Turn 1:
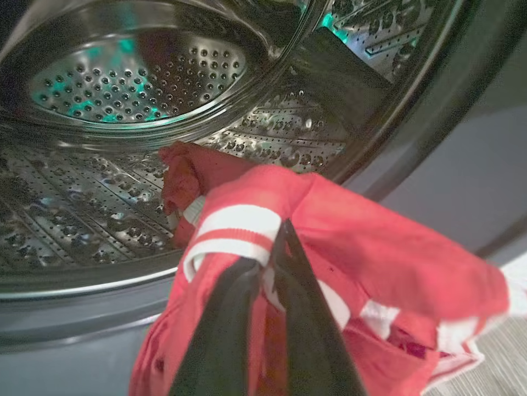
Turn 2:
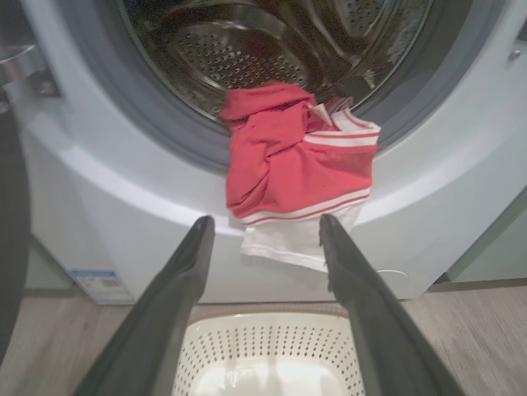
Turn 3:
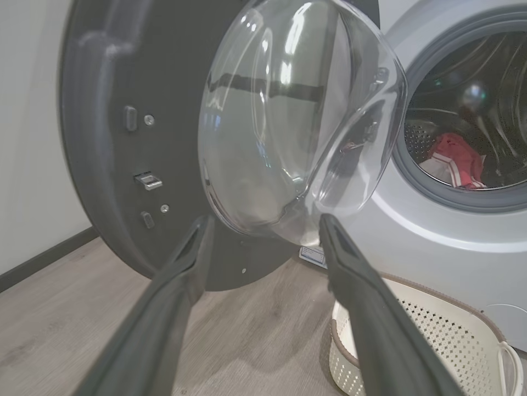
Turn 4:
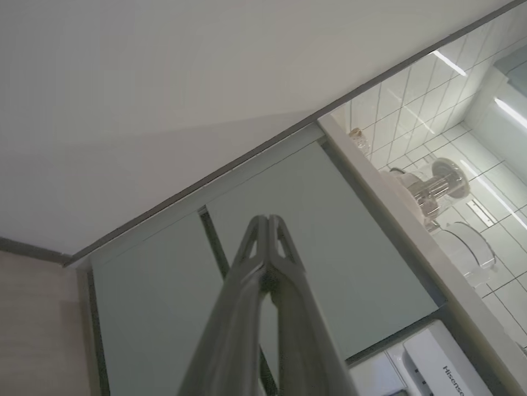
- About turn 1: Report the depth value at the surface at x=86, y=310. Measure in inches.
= 7.0
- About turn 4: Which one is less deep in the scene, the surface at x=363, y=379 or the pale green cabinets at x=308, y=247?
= surface at x=363, y=379
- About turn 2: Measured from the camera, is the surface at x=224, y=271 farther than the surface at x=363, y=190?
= yes
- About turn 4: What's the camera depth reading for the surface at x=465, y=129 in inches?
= 46.4
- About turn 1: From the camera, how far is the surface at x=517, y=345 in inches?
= 15.1
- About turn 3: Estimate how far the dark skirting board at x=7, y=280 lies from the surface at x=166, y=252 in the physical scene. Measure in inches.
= 35.2
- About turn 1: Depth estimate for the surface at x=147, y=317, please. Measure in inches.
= 7.2
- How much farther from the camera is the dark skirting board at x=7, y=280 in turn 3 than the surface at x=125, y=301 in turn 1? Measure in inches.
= 24.6
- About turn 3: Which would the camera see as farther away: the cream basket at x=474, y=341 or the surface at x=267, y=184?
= cream basket at x=474, y=341
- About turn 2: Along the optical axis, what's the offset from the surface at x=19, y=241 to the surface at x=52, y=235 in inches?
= 5.2
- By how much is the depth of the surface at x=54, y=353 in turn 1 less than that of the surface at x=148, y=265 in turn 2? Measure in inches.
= 9.8
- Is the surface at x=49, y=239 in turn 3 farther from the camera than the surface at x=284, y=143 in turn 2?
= yes
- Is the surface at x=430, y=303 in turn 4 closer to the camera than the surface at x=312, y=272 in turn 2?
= no
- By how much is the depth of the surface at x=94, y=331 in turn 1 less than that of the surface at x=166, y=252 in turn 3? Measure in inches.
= 3.8
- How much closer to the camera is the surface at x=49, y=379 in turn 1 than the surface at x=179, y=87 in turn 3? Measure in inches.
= 2.6
